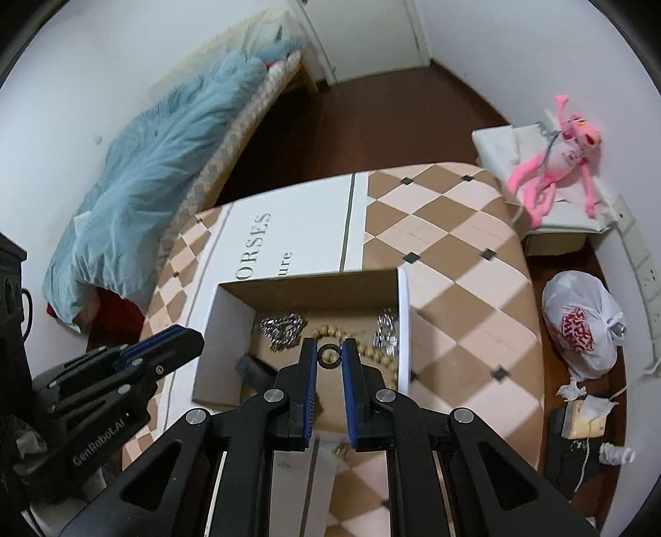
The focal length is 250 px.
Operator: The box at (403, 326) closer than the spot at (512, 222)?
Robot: Yes
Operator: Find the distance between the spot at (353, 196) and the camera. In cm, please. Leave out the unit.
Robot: 32.7
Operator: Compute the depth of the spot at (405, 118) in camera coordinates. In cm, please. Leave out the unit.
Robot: 114.6
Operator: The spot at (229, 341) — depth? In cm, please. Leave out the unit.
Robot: 24.4
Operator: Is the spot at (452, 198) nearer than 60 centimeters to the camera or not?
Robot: Yes
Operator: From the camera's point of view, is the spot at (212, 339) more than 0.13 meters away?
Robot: Yes
